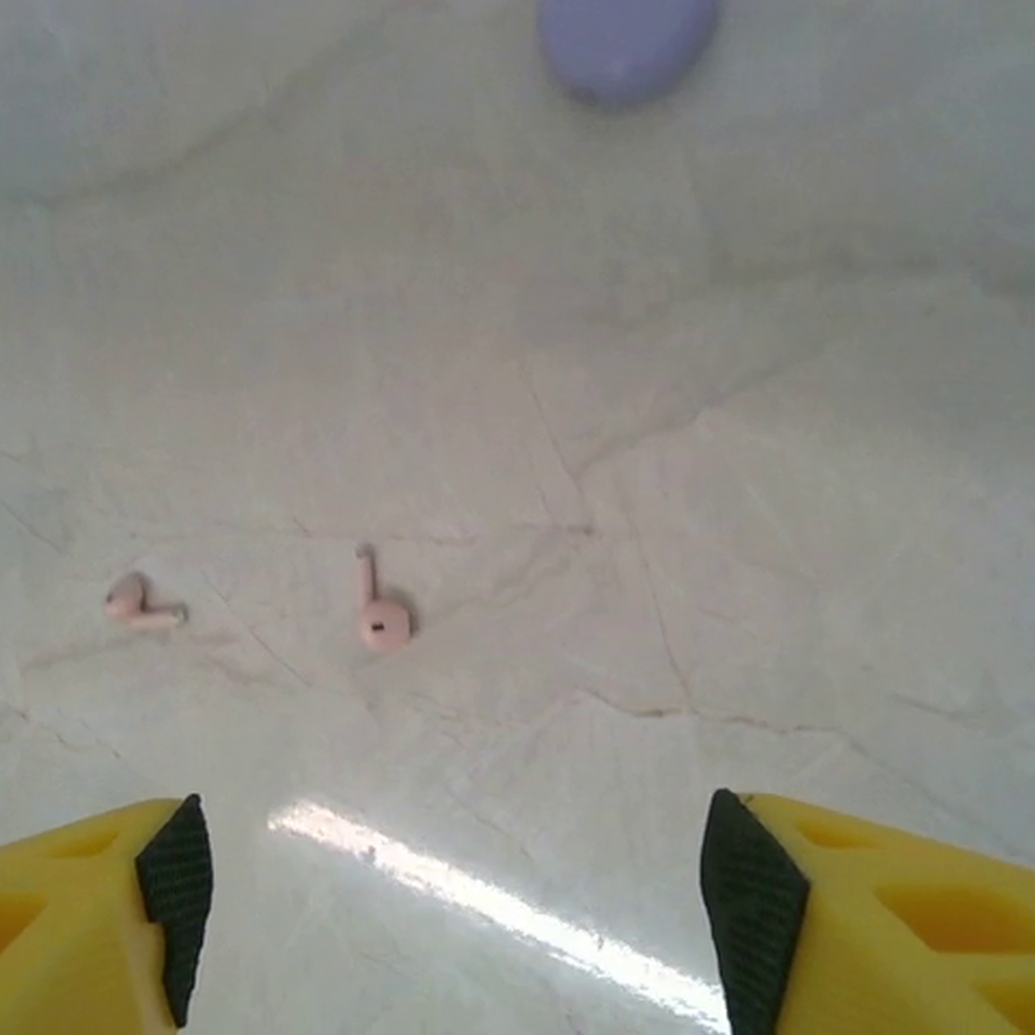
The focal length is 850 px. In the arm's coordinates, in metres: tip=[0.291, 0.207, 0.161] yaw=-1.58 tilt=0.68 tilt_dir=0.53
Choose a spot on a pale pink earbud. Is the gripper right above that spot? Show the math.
Pale pink earbud: at (128, 602)
Where the gripper would land: (666, 701)
Offset right in the picture: about -0.186 m
Offset up in the picture: about 0.030 m
Picture right, in the arm's axes = (cos(yaw), sin(yaw)) = (cos(-1.58), sin(-1.58)) = (-0.009, -1.000)
Picture up, in the arm's axes = (-sin(yaw), cos(yaw)) = (1.000, -0.009)
Move = offset right * picture right + offset up * picture up = -0.186 * (-0.009, -1.000) + 0.030 * (1.000, -0.009) = (0.032, 0.186) m
Target = tip + move = (0.291, 0.207) + (0.032, 0.186) = (0.323, 0.393) m
Length of the move = sqrt(0.032^2 + 0.186^2) = 0.189 m
Lined up (within 0.02 m)? 0.189 >= 0.02, so no
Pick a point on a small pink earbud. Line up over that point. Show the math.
Small pink earbud: at (387, 624)
Where the gripper would land: (666, 701)
Offset right in the picture: about -0.081 m
Offset up in the picture: about 0.022 m
Picture right, in the arm's axes = (cos(yaw), sin(yaw)) = (cos(-1.58), sin(-1.58)) = (-0.009, -1.000)
Picture up, in the arm's axes = (-sin(yaw), cos(yaw)) = (1.000, -0.009)
Move = offset right * picture right + offset up * picture up = -0.081 * (-0.009, -1.000) + 0.022 * (1.000, -0.009) = (0.023, 0.081) m
Target = tip + move = (0.291, 0.207) + (0.023, 0.081) = (0.314, 0.288) m
Length of the move = sqrt(0.023^2 + 0.081^2) = 0.084 m
Lined up to begin with (within 0.02 m)? 0.084 >= 0.02, so no
